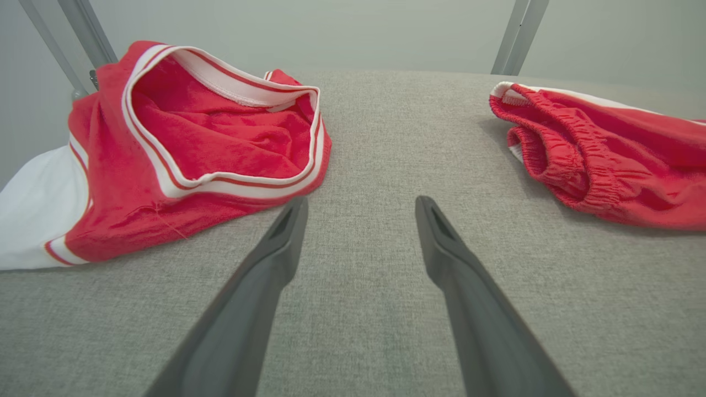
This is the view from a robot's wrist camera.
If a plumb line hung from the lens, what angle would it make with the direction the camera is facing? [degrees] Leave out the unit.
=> 38
